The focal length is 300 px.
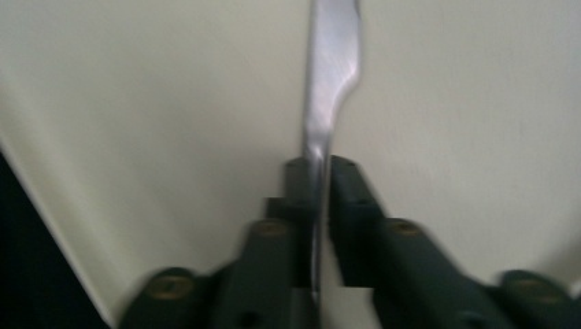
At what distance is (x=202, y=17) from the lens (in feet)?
0.47

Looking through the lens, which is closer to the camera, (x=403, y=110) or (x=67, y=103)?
(x=403, y=110)

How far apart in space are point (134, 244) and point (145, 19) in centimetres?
10.9

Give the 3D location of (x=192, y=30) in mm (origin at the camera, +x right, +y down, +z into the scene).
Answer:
(-47, -64, 142)

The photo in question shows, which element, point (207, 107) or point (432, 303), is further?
point (207, 107)

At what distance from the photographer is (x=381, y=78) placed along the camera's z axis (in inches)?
5.07

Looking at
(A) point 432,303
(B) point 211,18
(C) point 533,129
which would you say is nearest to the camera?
(A) point 432,303

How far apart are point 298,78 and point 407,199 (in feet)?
0.23

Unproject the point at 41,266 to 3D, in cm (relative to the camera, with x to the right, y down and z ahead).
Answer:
(-12.5, 5.2, 14.9)

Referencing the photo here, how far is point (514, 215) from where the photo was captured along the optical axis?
0.12 m

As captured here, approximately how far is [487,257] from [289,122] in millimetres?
98

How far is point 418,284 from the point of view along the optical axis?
5.3 cm

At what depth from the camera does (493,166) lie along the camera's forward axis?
12.0 centimetres

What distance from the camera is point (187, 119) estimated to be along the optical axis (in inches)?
5.50

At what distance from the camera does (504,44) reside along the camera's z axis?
122 mm

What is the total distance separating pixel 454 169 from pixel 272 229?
8.9 cm

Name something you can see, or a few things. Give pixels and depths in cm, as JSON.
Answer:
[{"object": "blade", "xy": [332, 67], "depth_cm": 13.1}]

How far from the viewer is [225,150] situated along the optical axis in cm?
13.6
